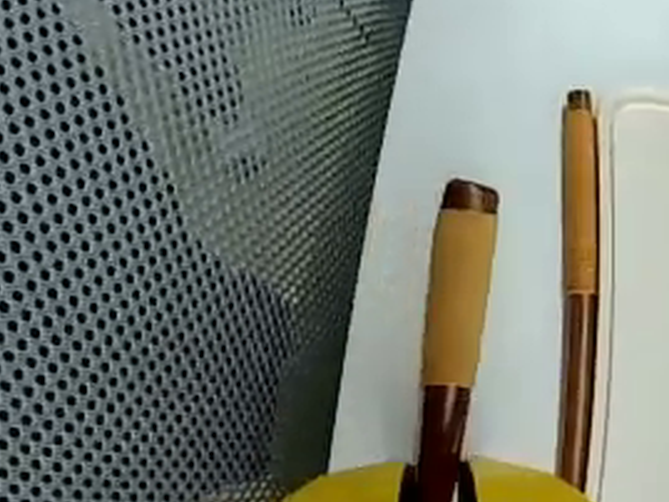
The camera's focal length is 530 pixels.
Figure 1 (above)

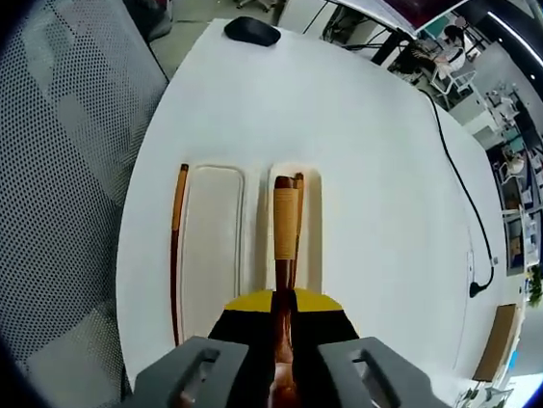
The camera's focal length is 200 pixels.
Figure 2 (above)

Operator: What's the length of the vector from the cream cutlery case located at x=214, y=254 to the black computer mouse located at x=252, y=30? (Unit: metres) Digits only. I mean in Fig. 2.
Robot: 0.346
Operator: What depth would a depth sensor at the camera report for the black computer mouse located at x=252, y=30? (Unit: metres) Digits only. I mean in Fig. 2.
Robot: 0.251
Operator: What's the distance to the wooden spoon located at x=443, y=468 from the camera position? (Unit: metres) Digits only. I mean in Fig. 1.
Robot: 0.111
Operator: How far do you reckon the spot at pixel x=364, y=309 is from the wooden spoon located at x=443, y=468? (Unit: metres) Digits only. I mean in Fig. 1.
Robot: 0.050
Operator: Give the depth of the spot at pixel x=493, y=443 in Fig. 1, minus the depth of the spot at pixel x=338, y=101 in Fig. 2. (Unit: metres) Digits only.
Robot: -0.147
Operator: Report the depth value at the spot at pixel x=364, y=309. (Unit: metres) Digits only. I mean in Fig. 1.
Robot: 0.144
